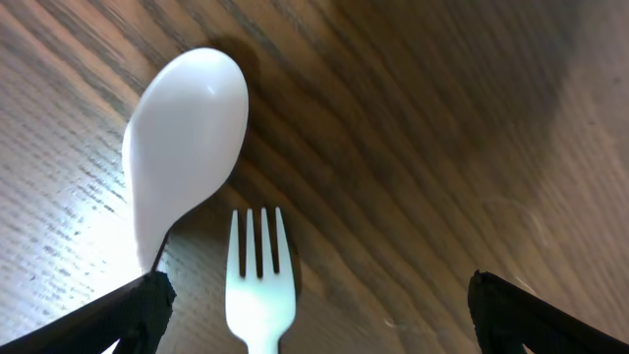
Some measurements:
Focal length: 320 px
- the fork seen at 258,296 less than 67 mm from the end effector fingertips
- yep
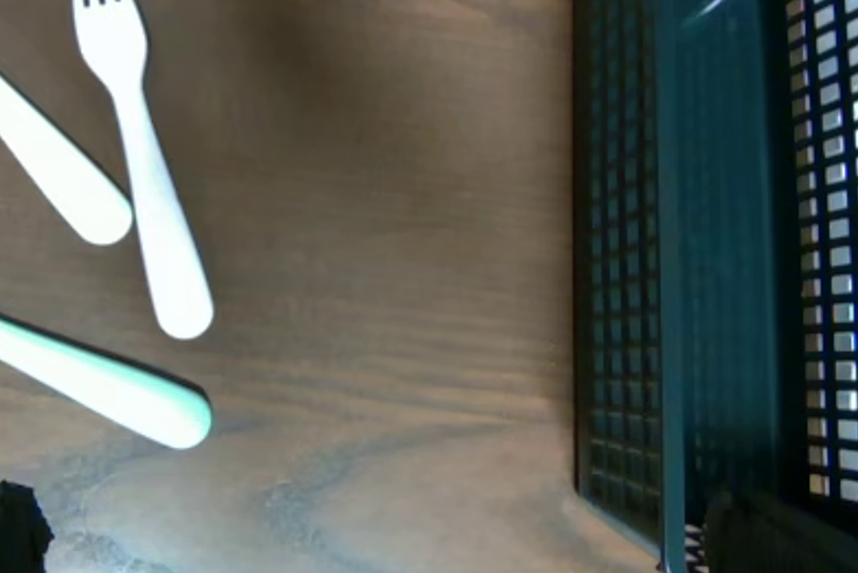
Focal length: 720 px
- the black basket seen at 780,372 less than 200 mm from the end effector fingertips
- nope
